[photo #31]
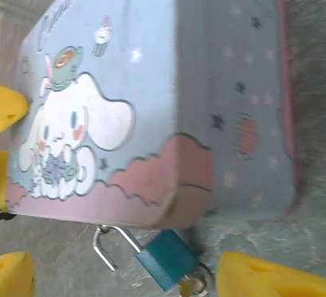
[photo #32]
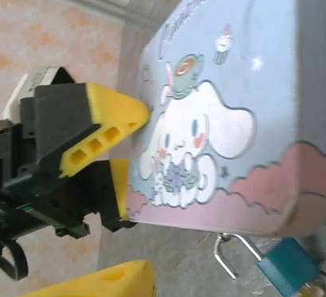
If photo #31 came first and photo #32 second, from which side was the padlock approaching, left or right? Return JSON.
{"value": "left"}
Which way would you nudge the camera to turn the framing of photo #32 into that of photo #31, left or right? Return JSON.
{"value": "right"}
